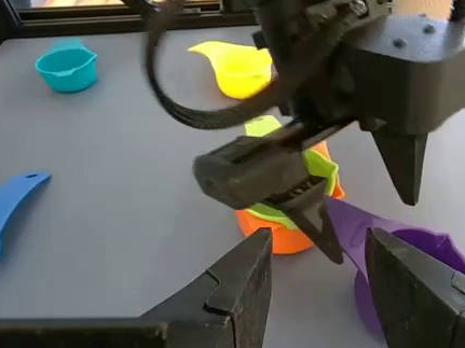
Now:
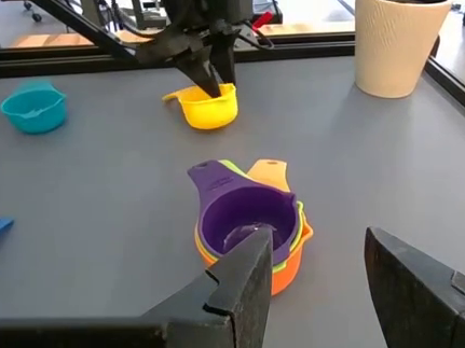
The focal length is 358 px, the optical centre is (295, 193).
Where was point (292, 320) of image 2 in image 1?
[321, 286]
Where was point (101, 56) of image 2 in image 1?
[131, 16]
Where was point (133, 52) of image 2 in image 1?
[160, 11]
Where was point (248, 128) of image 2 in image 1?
hidden
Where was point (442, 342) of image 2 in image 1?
on the gripper
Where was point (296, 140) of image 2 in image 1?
hidden
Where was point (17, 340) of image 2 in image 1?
on the gripper
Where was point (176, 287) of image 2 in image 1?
[206, 247]
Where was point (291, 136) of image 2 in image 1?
hidden
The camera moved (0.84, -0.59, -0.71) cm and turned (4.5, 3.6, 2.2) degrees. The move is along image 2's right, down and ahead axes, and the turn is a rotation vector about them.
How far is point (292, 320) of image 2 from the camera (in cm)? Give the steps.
Match in image 1: (321, 286)
Lens distortion: small
With the camera's turn undone = (321, 286) rotated by (-4.5, -3.6, -2.2) degrees = (303, 316)
Parallax in x = 303 - 292 = 11 px
Pixels from centre = 303 - 295 = 8 px
Depth = (focal length · move right - pixels from centre · move ahead) / parallax = (358 · 0.84 - 8 · (-0.71)) / 11 = (300.72 - (-5.68)) / 11 = 306.4 / 11 = 27.9 cm
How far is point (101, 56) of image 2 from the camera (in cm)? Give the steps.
Match in image 1: (131, 16)
Lens distortion: small
With the camera's turn undone = (131, 16) rotated by (-4.5, -3.6, -2.2) degrees = (103, 52)
Parallax in y = 52 - 56 = -4 px, too small to triangulate
Depth by eye ≈ 60.7 cm
